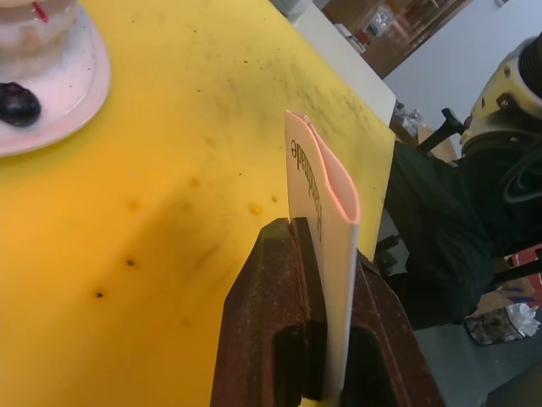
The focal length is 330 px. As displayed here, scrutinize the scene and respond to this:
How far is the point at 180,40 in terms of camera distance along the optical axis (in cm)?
20.5

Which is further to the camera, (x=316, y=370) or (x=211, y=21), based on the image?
(x=211, y=21)

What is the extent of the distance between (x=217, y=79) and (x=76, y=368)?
0.565ft

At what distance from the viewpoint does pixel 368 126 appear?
342mm

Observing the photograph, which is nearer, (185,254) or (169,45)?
(185,254)

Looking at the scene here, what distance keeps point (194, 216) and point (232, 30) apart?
0.18 meters

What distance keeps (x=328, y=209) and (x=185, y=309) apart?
0.08 m

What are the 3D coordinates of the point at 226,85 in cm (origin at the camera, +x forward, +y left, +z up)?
(21.3, 2.9, 7.6)

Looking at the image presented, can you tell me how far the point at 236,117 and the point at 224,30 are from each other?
92 mm

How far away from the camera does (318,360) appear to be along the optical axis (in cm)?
6.1

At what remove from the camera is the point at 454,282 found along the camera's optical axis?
856 millimetres

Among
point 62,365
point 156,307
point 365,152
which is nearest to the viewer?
point 62,365

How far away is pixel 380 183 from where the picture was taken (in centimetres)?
28.9

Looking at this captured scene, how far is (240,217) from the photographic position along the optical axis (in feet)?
0.52

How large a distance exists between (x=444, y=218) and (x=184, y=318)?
100.1 cm

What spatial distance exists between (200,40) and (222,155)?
9.7cm

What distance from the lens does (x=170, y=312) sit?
0.11m

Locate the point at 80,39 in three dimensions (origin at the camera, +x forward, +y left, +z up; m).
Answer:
(0.134, 0.078, 0.067)

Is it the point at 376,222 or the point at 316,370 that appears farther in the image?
the point at 376,222

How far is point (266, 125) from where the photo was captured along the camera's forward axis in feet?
0.72

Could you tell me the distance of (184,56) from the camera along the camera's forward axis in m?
0.20

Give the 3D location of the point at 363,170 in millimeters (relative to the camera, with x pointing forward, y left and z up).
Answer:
(282, -77, 29)

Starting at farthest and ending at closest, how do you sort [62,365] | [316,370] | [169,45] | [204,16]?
[204,16] > [169,45] > [62,365] > [316,370]
